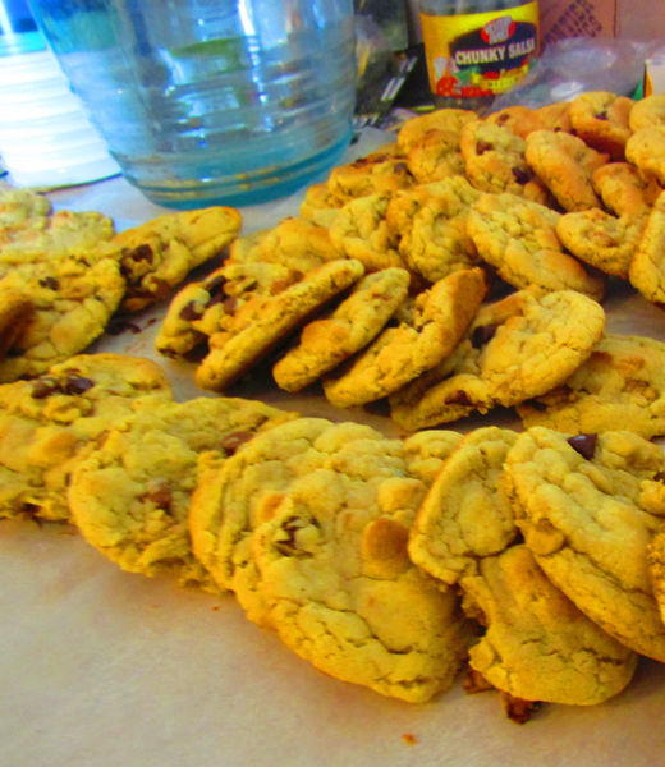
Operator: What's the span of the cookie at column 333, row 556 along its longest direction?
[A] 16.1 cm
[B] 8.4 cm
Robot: B
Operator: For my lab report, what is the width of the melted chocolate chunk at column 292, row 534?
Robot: 1.0 cm
